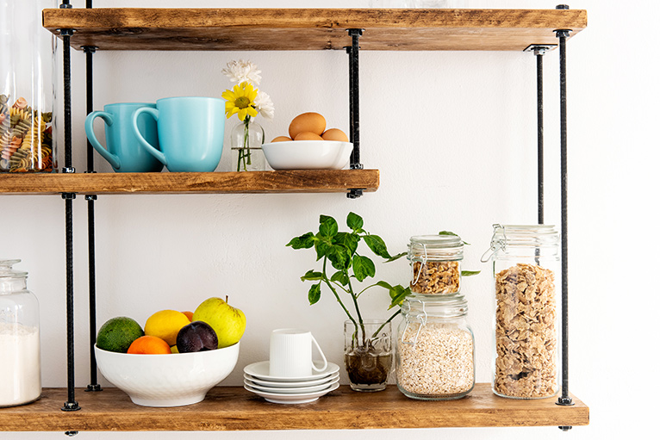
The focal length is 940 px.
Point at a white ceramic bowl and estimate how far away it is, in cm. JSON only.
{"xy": [166, 374], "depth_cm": 129.2}
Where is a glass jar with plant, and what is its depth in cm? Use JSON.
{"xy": [347, 294], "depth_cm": 147.4}
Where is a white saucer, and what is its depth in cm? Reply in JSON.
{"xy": [292, 396], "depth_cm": 132.2}
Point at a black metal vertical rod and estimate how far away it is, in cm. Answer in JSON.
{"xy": [70, 219], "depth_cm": 132.5}
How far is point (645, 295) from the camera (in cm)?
148.6
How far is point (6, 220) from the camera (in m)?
1.465
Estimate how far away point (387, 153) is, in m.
1.484
